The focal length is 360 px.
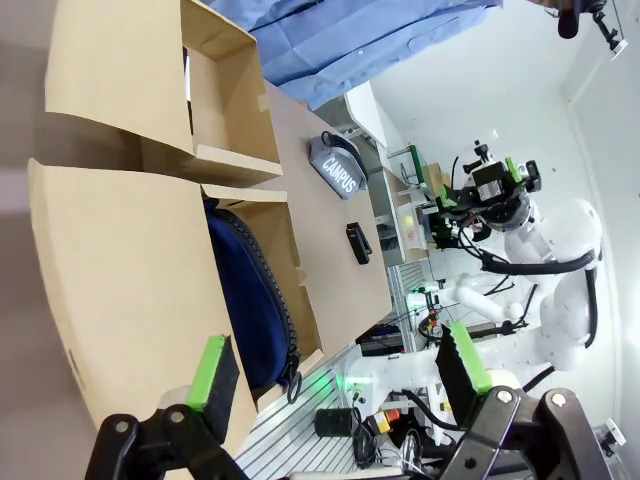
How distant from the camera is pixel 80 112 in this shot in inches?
8.05

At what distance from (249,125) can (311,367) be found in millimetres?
375

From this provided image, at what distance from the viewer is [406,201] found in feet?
8.089

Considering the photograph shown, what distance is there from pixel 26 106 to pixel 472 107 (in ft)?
12.374

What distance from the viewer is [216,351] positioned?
0.402ft

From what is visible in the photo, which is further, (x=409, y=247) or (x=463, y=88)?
(x=463, y=88)

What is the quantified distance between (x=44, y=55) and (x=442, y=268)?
330.2cm

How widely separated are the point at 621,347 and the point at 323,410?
11.363ft

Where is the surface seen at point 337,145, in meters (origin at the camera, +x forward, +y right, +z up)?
(0.848, 0.043, 0.240)

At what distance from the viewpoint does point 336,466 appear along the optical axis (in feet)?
2.951

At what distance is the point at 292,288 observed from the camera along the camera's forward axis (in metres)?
0.519

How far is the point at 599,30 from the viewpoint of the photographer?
1960 millimetres

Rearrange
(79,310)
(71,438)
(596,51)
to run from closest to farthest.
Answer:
(79,310) < (71,438) < (596,51)

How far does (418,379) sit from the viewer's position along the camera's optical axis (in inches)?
38.12

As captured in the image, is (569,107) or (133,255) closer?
(133,255)

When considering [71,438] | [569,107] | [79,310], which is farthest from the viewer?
[569,107]

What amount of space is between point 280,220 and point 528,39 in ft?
9.678

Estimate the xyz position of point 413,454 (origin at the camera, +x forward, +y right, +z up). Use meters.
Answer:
(1.162, 0.348, -0.776)

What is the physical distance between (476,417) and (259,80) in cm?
55.0

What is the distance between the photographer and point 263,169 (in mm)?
461

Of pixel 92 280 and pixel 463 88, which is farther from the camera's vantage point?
pixel 463 88

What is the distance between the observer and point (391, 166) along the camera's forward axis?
7.624 feet

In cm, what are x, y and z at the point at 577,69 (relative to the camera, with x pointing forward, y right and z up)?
(251.2, 243.4, 166.0)
